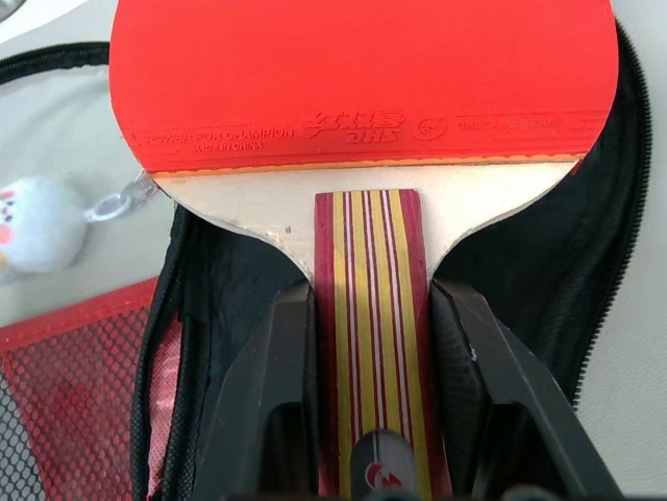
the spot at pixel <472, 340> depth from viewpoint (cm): 6.7
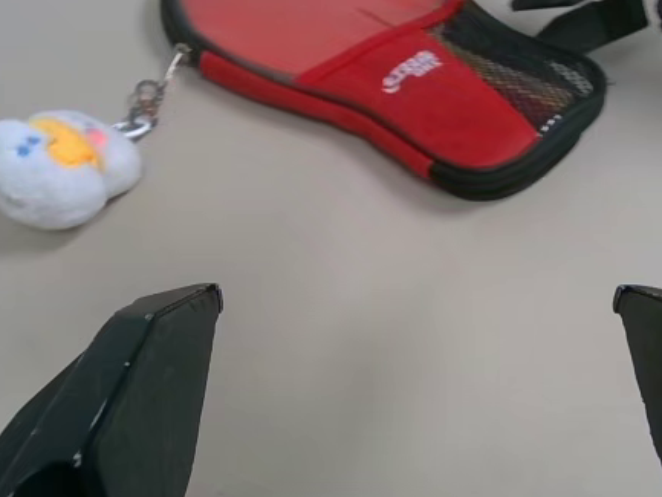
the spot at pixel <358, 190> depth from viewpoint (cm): 27.9
